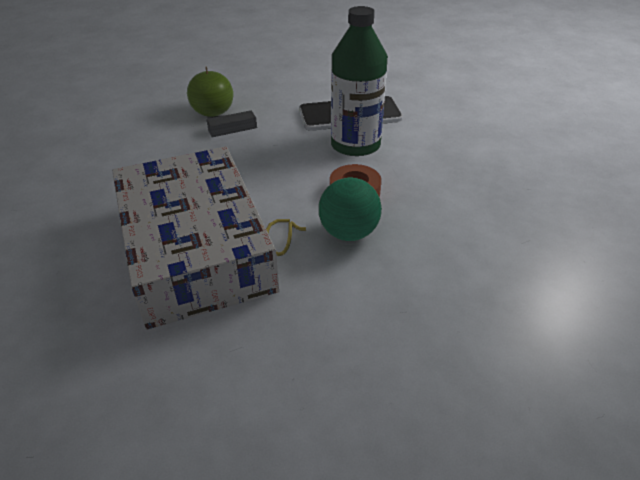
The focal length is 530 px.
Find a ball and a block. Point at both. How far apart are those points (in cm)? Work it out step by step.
Ball: pixel (349, 209), depth ~ 52.8 cm
Block: pixel (231, 123), depth ~ 73.2 cm
Gap across the image ~ 19.9 cm
Depth gap = 73.2 - 52.8 = 20.4 cm
Straight-line distance = sqrt(gap across the image**2 + depth gap**2) = sqrt(19.9**2 + 20.4**2) = 28.5 cm
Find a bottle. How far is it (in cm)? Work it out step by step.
Position in the image: (358, 86)
Edge pixels: (359, 6), (359, 155)
Span in pixels = 155 - 6 = 149 px
True span ~ 17.8 cm
Depth = focal length * true span / span in pixels = 530 * 17.8 / 149 = 63.3 cm
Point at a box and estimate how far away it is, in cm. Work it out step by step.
Position in the image: (192, 236)
Edge pixels: (125, 250), (258, 213)
Span in pixels = sqrt((258 - 125)**2 + (250 - 213)**2) = 138 px
True span ~ 12.6 cm
Depth = focal length * true span / span in pixels = 530 * 12.6 / 138 = 48.4 cm
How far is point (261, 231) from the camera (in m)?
0.498
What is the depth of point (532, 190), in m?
0.639
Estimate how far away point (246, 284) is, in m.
0.495
